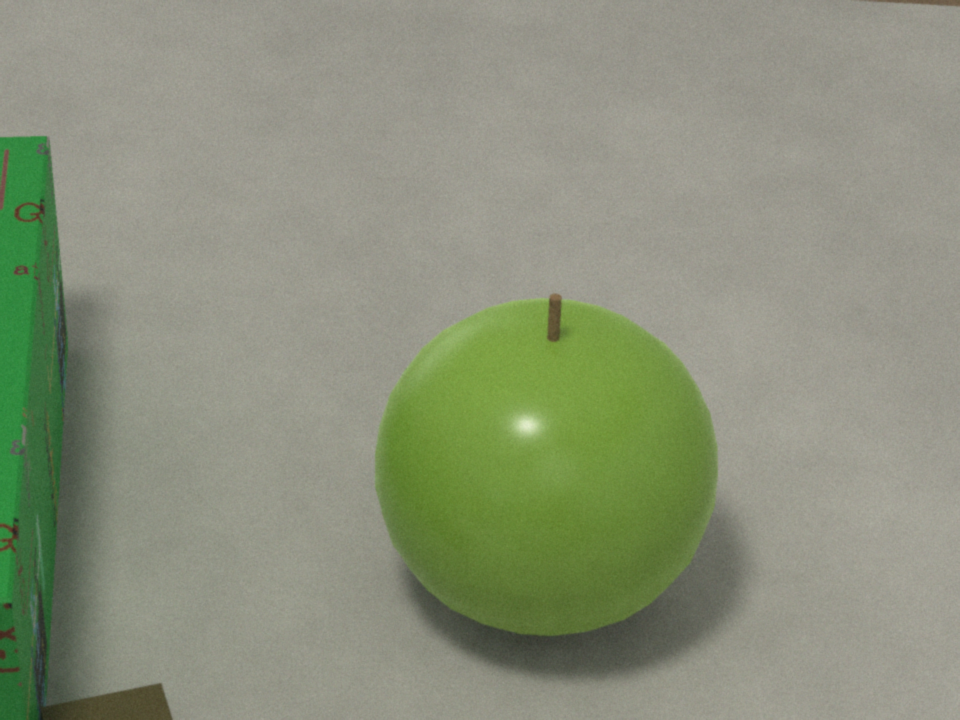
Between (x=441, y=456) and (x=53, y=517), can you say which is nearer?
(x=441, y=456)

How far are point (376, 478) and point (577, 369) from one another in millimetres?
52

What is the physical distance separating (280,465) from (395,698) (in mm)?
81

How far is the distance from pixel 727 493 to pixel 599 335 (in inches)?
3.14

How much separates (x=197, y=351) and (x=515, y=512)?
145 millimetres

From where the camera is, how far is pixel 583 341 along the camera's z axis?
48.8cm

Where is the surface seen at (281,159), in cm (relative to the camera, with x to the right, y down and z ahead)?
(-5.5, -5.5, 66.6)

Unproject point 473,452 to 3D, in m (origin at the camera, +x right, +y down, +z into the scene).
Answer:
(-0.001, 0.018, 0.476)

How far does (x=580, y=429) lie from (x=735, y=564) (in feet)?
0.254

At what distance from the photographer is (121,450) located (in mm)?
561

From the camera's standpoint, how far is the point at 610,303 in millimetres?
615

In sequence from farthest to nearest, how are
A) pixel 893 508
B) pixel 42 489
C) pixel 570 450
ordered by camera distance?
pixel 893 508 → pixel 42 489 → pixel 570 450

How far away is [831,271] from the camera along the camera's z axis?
0.629 meters

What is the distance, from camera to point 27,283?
510 millimetres

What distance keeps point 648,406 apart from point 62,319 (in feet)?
0.541

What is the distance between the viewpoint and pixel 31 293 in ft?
1.662

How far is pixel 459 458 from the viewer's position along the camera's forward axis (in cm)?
47.7

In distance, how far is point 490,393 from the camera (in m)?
0.480

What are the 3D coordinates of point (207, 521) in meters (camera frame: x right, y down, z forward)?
(-0.061, 0.036, 0.542)

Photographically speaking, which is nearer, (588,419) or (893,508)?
(588,419)

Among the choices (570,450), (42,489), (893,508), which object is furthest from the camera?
(893,508)

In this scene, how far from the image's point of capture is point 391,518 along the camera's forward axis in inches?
19.54
